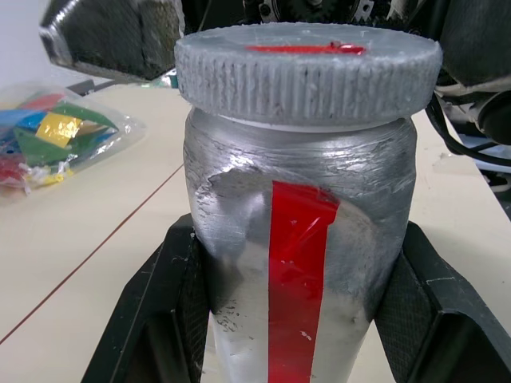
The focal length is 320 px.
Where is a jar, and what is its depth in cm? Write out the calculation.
Position in the image: (300, 255)
Endpoints: (190, 203), (409, 203)
Size in the image = 409 - 190 = 219 px
Actual size ~ 4.6 cm
Distance from the camera = focal length * actual size / size in the image = 320 * 4.6 / 219 = 6.7 cm
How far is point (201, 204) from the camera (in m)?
0.066
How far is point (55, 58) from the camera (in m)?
0.061
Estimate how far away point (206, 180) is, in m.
0.063
